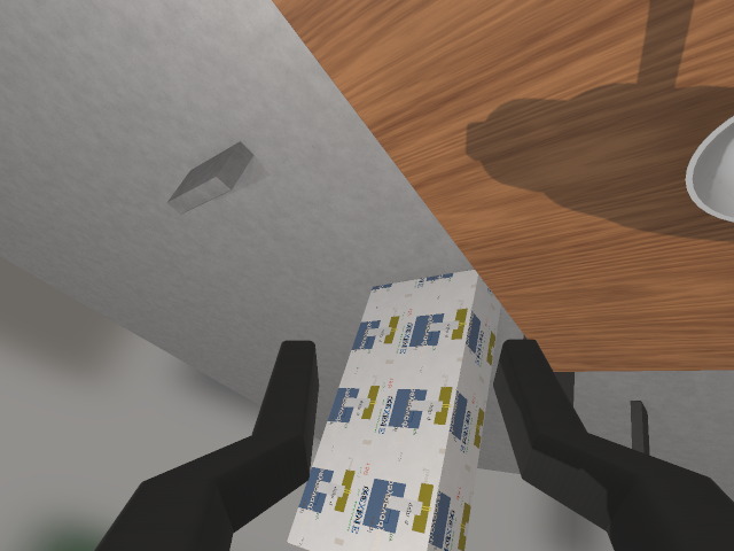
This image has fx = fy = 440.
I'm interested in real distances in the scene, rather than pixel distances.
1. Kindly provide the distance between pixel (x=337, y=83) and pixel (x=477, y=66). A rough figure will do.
That's roughly 8 centimetres.
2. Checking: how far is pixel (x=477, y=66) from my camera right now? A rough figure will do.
Looks like 24 centimetres.
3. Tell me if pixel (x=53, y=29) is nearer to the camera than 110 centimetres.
no
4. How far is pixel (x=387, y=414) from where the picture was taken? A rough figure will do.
It's roughly 174 centimetres from the lens.
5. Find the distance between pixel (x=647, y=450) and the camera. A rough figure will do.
I'd estimate 239 centimetres.
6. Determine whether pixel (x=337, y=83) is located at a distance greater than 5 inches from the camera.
yes
